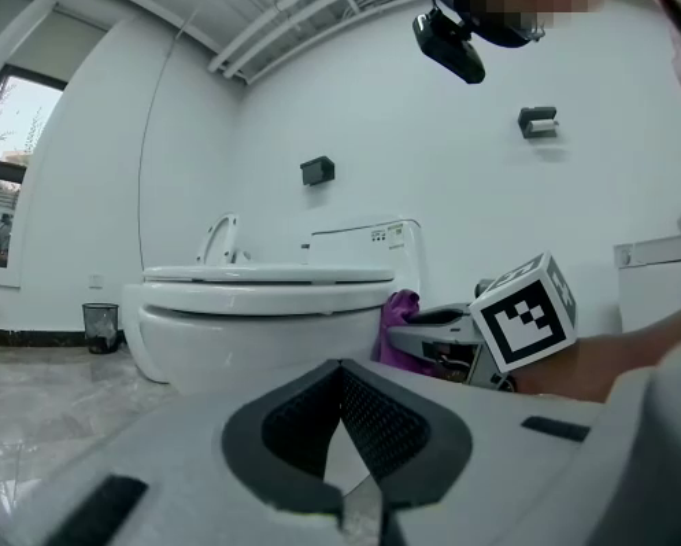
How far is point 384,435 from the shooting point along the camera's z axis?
67 mm

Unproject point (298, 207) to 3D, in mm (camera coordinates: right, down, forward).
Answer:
(-261, -399, 1209)

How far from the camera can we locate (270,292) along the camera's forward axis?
17.5 centimetres

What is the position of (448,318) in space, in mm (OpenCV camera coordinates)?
(133, 58, 237)

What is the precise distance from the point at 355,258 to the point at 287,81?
188.4 centimetres

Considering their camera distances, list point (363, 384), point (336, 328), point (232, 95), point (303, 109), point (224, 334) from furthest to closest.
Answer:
point (232, 95) → point (303, 109) → point (336, 328) → point (224, 334) → point (363, 384)

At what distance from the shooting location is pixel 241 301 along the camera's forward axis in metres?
0.16

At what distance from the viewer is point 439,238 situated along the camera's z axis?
82.4cm

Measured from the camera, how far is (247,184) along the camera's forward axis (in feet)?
4.89

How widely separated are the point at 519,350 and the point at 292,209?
127.2cm

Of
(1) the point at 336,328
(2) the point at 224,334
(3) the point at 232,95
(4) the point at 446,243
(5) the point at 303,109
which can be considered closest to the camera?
(2) the point at 224,334

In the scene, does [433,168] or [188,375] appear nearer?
[188,375]

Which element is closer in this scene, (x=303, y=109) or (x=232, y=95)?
(x=303, y=109)

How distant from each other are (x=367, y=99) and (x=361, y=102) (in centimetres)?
4.6

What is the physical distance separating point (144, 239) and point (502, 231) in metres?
2.06

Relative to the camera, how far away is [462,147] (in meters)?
0.76

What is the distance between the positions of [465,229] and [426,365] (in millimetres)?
729

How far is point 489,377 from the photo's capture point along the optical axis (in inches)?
5.89

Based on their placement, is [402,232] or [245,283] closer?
[245,283]

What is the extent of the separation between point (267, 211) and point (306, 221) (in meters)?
0.37

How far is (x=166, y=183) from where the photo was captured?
1.20m

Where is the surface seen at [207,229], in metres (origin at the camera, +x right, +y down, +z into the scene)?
(-1.107, -0.349, 1.511)

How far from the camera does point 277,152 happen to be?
4.390ft
